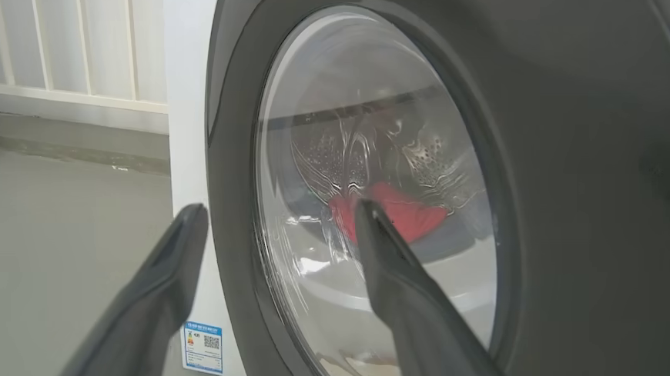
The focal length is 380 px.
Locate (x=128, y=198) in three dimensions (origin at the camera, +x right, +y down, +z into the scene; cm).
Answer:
(-65.1, 3.9, 114.1)

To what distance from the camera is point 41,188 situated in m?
1.14

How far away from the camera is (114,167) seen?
4.250 ft

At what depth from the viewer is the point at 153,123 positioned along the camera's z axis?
1.32 metres

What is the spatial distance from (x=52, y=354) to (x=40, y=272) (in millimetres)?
274

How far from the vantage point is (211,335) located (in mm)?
605

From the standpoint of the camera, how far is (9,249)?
2.871ft

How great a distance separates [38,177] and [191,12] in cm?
118.4

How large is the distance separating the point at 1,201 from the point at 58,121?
0.43 metres

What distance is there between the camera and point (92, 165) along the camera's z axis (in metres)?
1.30

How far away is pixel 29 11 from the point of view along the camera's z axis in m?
1.05

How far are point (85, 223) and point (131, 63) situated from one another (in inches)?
20.63

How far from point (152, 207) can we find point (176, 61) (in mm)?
823

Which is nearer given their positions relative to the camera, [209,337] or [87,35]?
[209,337]

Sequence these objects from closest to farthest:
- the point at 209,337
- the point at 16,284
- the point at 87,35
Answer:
the point at 209,337 < the point at 16,284 < the point at 87,35

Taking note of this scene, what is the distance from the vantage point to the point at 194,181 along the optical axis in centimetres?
48.2

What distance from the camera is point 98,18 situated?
42.10 inches

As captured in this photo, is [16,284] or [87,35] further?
[87,35]

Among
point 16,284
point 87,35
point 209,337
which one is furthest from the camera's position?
point 87,35

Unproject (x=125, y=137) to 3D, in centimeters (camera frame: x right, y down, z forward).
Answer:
(-78.0, -18.4, 131.6)

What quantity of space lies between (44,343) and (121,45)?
0.89 m

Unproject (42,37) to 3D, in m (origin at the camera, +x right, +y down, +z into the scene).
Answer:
(-0.963, -0.493, 1.086)
